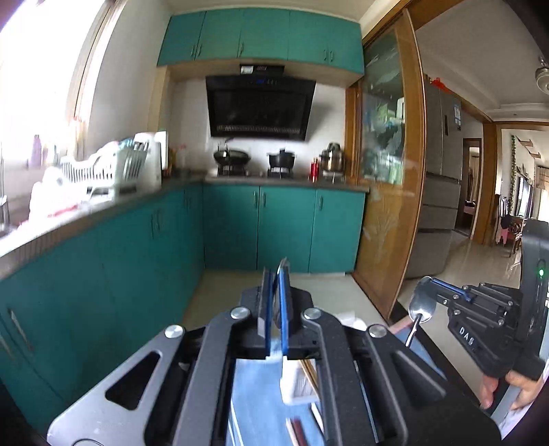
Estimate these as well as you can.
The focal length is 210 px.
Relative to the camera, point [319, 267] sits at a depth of 1.75 m.
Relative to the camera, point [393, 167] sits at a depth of 1.27 m.
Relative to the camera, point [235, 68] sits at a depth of 1.55 m.
